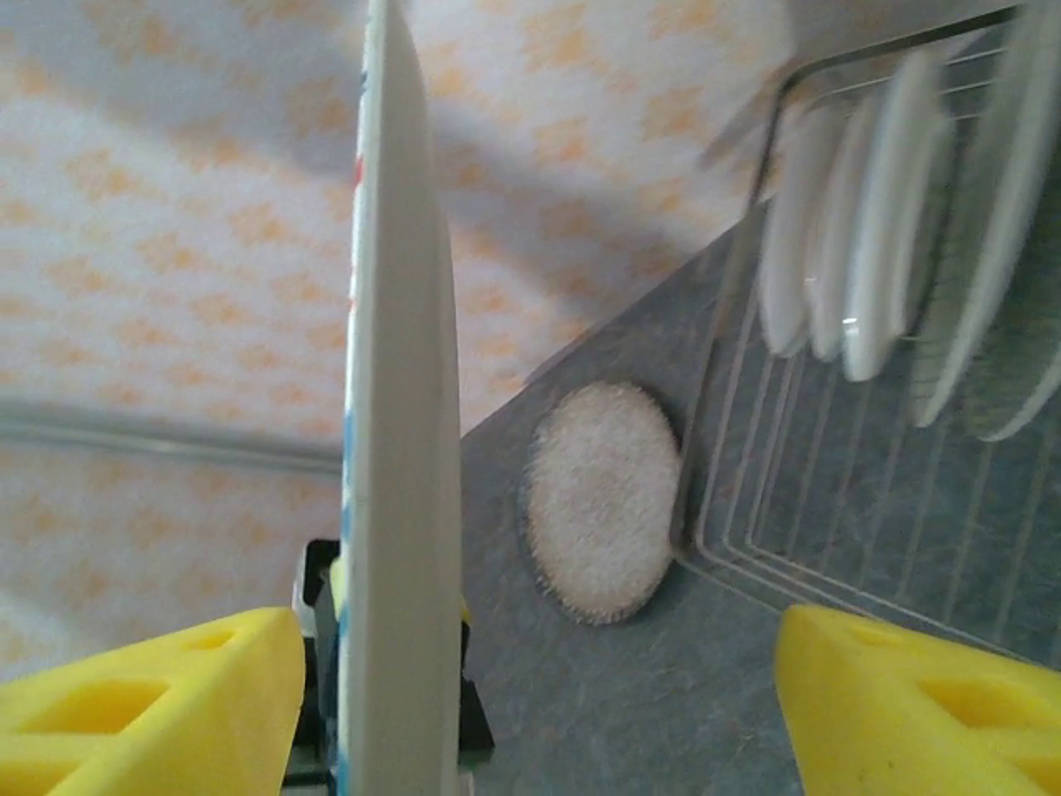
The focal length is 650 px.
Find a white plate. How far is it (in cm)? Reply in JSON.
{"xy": [907, 169], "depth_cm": 34.2}
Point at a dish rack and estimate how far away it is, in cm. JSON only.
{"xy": [826, 501], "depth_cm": 53.3}
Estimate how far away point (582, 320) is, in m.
0.788
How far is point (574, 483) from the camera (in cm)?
75.9
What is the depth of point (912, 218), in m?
0.352
